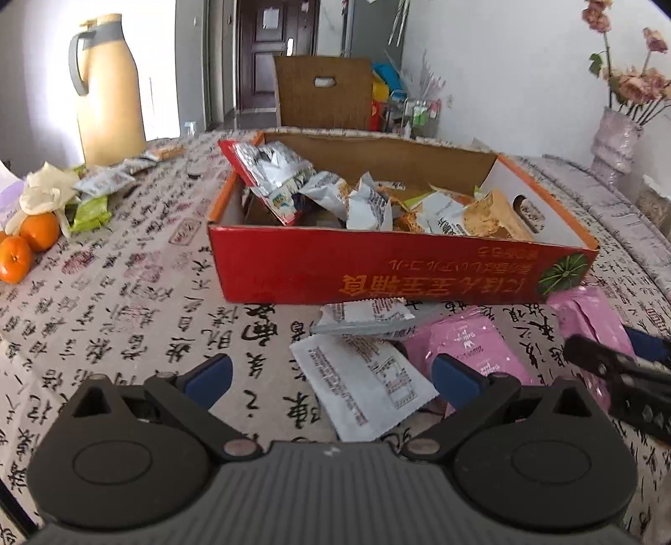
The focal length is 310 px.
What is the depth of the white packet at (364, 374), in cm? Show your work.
True size ≈ 5.5 cm
Edges: (319, 400), (401, 353)
Size in the image = √((401 − 319)² + (400 − 353)²) = 95 px
Distance = focal length × true size / size in the image = 310 × 5.5 / 95 = 17.9 cm
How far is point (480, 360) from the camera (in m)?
0.178
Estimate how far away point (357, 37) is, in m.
2.294
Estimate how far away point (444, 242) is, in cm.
19.5
